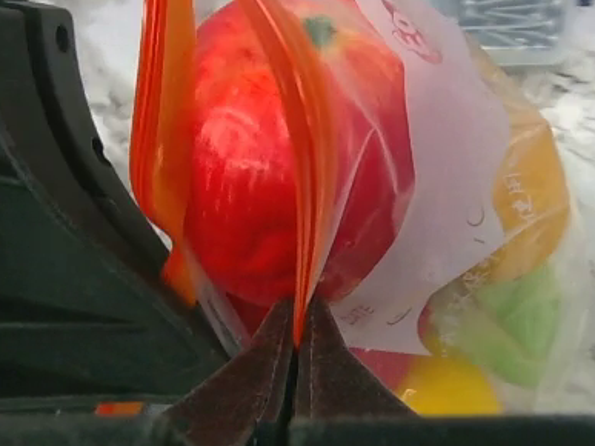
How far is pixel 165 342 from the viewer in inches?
6.54

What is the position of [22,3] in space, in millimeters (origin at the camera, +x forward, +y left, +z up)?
(154, 68, 55)

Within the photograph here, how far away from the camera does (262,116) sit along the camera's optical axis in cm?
13.6

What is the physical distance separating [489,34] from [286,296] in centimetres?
20.8

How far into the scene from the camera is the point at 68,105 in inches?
6.44

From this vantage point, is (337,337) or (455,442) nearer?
(455,442)

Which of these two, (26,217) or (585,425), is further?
(26,217)

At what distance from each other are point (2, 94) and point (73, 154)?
0.029 meters

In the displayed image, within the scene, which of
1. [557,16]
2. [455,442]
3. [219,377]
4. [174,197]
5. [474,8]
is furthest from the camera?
[474,8]

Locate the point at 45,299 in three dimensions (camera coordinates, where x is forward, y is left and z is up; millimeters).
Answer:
(162, 66, -20)

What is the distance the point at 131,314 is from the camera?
16.3cm

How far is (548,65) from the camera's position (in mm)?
296

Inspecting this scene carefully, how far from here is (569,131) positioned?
29.0cm

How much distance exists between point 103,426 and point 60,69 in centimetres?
14.7

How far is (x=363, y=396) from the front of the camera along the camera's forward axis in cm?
8.4

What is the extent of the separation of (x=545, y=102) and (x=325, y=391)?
0.840 ft

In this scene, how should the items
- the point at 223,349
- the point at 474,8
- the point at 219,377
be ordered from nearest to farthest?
the point at 219,377 → the point at 223,349 → the point at 474,8

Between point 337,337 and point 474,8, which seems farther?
point 474,8

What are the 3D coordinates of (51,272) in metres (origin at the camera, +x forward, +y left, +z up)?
(0.159, 0.063, -0.013)

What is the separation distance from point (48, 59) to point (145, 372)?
0.087 m

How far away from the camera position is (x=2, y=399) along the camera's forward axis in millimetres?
161

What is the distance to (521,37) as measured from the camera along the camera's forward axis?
281 mm

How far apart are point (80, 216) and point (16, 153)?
0.022 m
